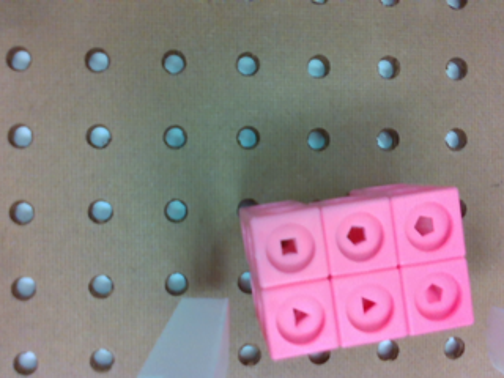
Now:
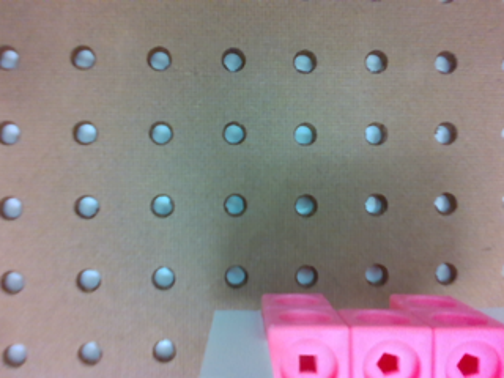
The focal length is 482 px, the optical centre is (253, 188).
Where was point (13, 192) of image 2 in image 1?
[23, 120]
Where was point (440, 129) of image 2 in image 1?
[450, 65]
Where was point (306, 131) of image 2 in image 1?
[318, 64]
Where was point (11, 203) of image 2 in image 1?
[22, 132]
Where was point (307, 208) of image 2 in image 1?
[320, 142]
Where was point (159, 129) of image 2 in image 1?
[172, 59]
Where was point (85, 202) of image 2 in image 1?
[97, 131]
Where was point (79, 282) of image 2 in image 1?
[91, 212]
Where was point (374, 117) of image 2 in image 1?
[386, 50]
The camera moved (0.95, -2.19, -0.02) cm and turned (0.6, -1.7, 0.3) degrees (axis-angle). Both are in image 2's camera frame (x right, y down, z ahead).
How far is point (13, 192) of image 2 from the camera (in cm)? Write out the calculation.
Same point in image 1: (23, 120)
Lens distortion: small
With the camera's turn undone = (23, 120) rotated by (-0.6, 1.7, -0.3) degrees = (40, 127)
Parallax in y = 127 - 192 = -65 px
Pixels from centre = 127 - 188 = -61 px
Depth = (focal length * move down - pixels from centre * move ahead) / parallax = (482 * (-2.19) - (-61) * (-0.02)) / (-65) = (-1055.58 - 1.22) / (-65) = -1056.8 / (-65) = 16.3 cm
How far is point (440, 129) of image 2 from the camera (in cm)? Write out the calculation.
Same point in image 1: (450, 65)
Lens distortion: small
With the camera's turn undone = (450, 65) rotated by (-0.6, 1.7, -0.3) degrees = (466, 68)
Parallax in y = 68 - 129 = -61 px
Pixels from centre = 68 - 188 = -120 px
Depth = (focal length * move down - pixels from centre * move ahead) / parallax = (482 * (-2.19) - (-120) * (-0.02)) / (-61) = (-1055.58 - 2.4) / (-61) = -1057.98 / (-61) = 17.3 cm
